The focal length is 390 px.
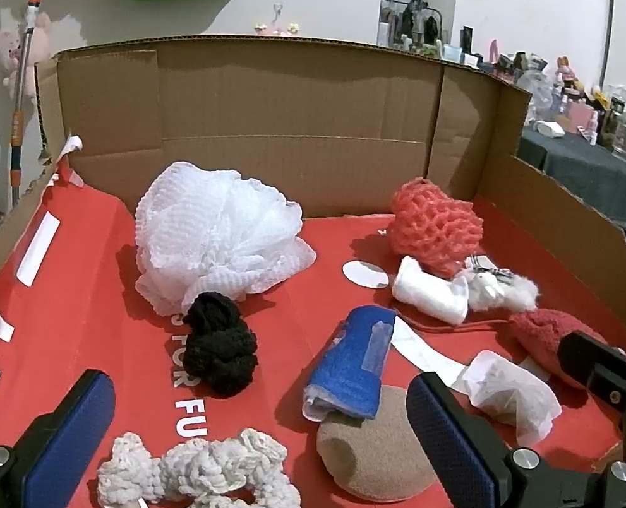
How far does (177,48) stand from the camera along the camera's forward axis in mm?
214

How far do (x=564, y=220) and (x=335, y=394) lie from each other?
9.03 inches

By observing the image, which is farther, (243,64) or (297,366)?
(243,64)

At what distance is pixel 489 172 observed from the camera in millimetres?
332

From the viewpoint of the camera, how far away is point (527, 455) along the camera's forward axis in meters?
0.069

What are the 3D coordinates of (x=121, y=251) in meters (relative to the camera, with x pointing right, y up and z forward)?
(-0.120, 0.002, 0.225)

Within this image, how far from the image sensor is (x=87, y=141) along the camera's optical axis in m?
0.223

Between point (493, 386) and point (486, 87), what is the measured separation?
244 millimetres

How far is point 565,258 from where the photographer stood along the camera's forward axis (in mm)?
253

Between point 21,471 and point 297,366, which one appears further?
point 297,366

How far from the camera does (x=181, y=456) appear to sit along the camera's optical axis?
10.9cm

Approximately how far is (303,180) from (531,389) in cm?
21.2

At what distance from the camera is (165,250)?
0.172m

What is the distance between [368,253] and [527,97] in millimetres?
193

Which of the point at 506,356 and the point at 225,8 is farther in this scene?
the point at 225,8

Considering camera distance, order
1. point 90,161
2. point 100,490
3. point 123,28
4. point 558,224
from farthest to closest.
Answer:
1. point 123,28
2. point 558,224
3. point 90,161
4. point 100,490

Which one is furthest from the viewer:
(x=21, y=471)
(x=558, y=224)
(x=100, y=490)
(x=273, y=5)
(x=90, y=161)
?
(x=273, y=5)

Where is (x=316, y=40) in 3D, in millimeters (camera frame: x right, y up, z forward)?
(7, 143, 235)

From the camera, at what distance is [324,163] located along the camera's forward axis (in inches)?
11.42

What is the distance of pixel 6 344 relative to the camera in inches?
4.73

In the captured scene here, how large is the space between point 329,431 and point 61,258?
0.161m

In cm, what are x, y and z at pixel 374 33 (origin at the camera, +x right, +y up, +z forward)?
(22.0, 70.9, 110.6)

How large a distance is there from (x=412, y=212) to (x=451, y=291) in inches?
2.20
